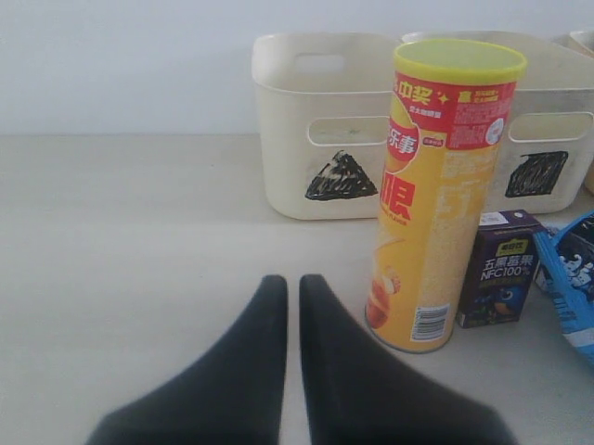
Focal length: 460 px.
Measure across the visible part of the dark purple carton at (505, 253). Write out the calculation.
Actual size ≈ 9.3 cm
Edge pixels: (486, 324), (517, 210)
Apparent size = √((517 - 486)² + (324 - 210)²) = 118 px
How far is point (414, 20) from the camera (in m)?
0.608
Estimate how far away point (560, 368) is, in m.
0.326
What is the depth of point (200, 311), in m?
0.371
